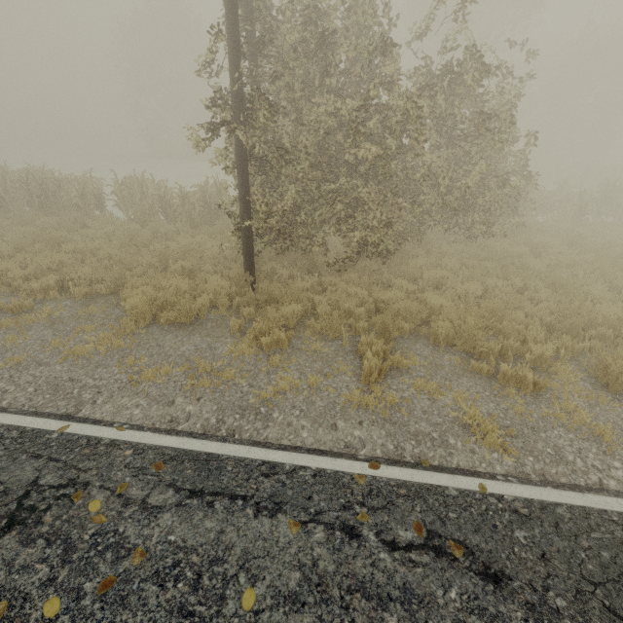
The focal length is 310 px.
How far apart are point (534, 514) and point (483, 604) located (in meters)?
1.20

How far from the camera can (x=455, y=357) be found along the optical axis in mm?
5801

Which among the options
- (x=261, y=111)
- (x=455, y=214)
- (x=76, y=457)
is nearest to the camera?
(x=76, y=457)

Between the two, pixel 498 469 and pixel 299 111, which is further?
pixel 299 111

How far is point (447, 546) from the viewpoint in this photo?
305 centimetres

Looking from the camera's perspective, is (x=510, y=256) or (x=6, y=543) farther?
(x=510, y=256)

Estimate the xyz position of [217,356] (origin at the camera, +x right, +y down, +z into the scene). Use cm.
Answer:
(-174, 84, 577)

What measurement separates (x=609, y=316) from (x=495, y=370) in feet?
11.5

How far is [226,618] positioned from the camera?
2.54 m

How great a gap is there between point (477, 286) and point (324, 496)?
22.1 feet

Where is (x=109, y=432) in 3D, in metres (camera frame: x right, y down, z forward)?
(-2.68, 1.61, 4.13)

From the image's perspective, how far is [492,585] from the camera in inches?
110

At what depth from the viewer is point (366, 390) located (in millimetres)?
5113

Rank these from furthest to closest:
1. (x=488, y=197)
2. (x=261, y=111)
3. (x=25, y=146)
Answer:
(x=25, y=146) > (x=488, y=197) > (x=261, y=111)

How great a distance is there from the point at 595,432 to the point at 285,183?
26.3ft

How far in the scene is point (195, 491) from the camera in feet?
11.4

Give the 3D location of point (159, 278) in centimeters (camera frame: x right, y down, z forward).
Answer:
(-391, -84, 800)

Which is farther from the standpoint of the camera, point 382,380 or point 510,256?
point 510,256

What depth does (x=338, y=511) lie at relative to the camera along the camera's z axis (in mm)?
3318

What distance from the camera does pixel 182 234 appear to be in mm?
11547
